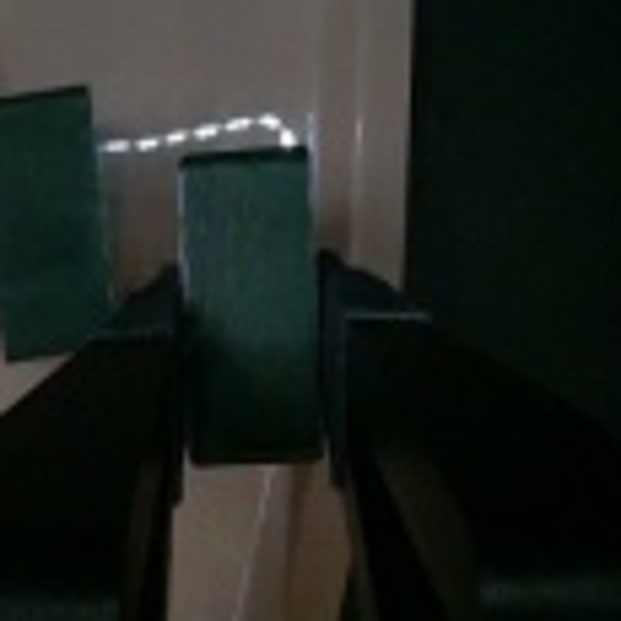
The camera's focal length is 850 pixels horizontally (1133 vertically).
### Tell me the distance from the viewpoint to point (386, 580). (in cm)
Approximately 11.6 cm.

### How far into the scene is point (483, 224), counting from the camera? (in cm)
Approximately 20.2 cm.

### delta depth point (618, 45) vs point (245, 348)? (in cm)
Approximately 7.8 cm.

### distance camera point (305, 13)
(in cm)
Approximately 19.3 cm.

### Range to point (256, 537)? (in cm)
Approximately 18.9 cm.

### What's the camera depth reading for point (213, 337)? (in cm)
Approximately 13.0 cm.

